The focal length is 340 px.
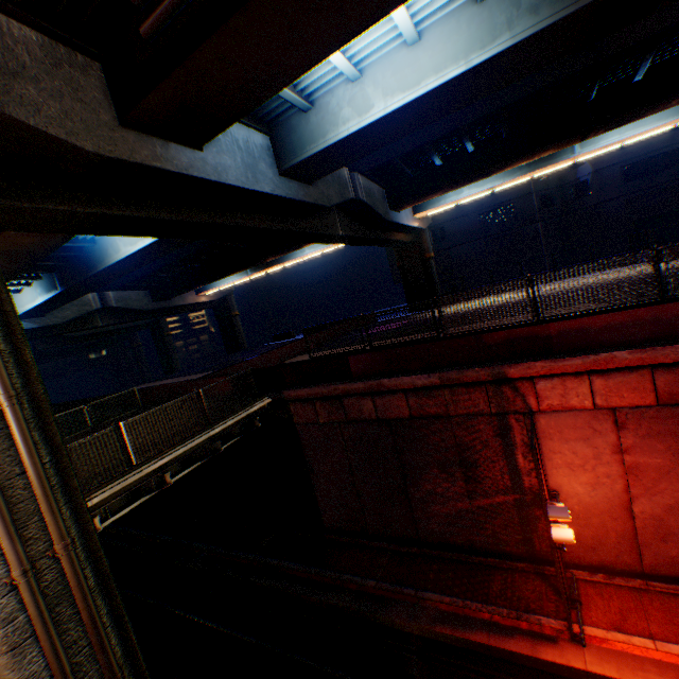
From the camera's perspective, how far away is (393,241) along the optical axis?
2602cm

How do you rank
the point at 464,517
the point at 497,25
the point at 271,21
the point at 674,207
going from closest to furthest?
the point at 271,21 → the point at 497,25 → the point at 464,517 → the point at 674,207

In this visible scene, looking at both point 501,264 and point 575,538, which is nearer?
point 575,538

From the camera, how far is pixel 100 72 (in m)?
7.02

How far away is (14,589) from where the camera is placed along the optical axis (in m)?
5.18

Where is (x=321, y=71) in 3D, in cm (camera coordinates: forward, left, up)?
(960, 50, 758)

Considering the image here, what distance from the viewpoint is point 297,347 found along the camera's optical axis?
23328 mm

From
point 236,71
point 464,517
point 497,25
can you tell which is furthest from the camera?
point 464,517

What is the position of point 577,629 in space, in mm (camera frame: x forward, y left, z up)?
(8180, -5739, -6991)

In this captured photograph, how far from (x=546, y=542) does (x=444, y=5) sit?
14719 mm

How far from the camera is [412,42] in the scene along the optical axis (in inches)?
353

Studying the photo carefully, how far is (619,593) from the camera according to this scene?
28.8 feet

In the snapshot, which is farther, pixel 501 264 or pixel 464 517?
pixel 501 264

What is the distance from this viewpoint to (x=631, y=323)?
26.2 feet

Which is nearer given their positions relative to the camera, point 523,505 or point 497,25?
point 497,25

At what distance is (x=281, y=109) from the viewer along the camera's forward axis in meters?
10.8

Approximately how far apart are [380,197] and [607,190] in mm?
26559

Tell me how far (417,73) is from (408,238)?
2041 centimetres

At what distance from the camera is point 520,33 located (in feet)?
26.3

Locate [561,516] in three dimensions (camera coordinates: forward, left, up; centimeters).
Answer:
(741, -485, -386)

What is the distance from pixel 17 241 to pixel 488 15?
1582cm

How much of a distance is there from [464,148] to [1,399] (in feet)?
70.4

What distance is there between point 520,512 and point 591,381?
4.48 m
